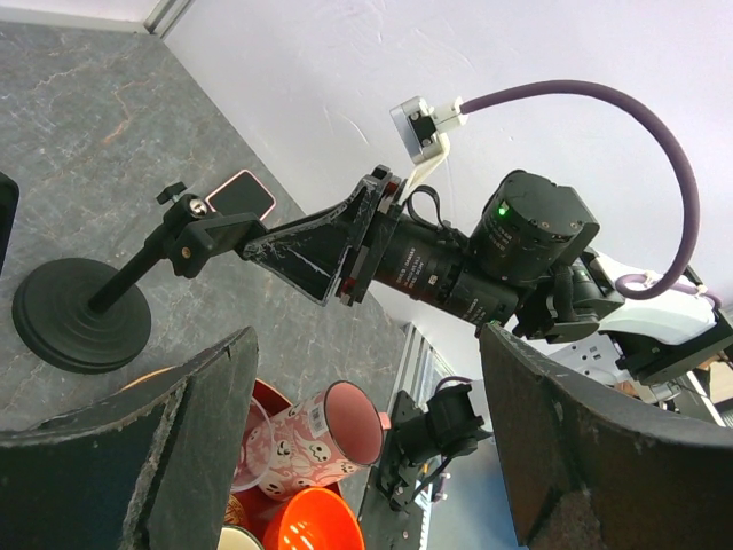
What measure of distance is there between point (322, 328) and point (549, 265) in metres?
0.45

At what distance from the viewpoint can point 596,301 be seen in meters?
0.34

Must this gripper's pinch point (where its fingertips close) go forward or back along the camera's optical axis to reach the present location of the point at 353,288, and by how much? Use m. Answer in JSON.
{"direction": "forward", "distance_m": 0.183}

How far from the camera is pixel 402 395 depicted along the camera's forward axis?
0.76 meters

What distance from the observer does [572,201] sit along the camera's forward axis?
288mm

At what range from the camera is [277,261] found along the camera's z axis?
347 millimetres

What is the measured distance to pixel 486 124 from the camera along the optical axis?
29.67 inches

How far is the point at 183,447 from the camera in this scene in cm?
9.1

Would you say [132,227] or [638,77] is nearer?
[132,227]

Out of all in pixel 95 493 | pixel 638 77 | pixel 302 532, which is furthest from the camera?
pixel 638 77

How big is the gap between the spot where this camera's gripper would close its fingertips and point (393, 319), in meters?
0.81

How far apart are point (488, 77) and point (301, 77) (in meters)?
0.32

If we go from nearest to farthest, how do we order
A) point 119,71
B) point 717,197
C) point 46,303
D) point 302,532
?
point 46,303 < point 302,532 < point 119,71 < point 717,197

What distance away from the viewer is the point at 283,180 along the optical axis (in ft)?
2.82

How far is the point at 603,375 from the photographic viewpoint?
20.84 inches

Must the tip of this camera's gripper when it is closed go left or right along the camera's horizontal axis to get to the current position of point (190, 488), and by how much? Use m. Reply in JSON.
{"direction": "left", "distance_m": 0.037}

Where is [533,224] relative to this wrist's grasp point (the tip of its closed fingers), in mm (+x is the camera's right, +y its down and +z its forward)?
(98, -50, 121)

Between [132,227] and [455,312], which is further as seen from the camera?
[132,227]

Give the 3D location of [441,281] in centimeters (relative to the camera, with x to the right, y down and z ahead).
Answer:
(5.0, 0.4, 32.9)

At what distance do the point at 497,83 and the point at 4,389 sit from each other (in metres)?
0.73

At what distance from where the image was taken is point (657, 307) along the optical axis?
423mm

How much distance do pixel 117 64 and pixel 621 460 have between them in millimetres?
765

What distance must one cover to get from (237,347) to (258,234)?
0.24m

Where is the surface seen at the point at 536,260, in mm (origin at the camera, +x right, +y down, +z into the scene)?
(106, -10, 290)

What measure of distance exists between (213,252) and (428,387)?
0.62 metres

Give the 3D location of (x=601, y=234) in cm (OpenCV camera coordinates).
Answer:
(40.5, -7.5, 79.1)
